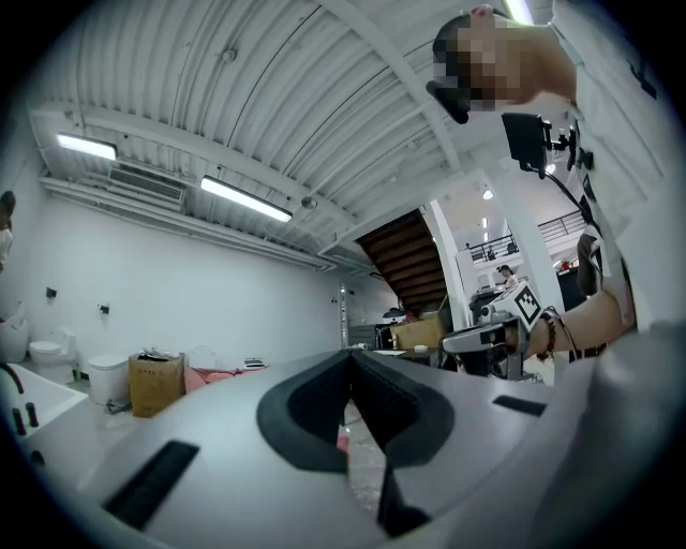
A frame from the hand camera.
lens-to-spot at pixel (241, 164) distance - 1.39 m.
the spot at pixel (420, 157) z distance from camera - 1.61 m.
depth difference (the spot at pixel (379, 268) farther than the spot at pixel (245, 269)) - 0.70 m.
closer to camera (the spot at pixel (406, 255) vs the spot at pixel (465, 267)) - The spot at pixel (465, 267).
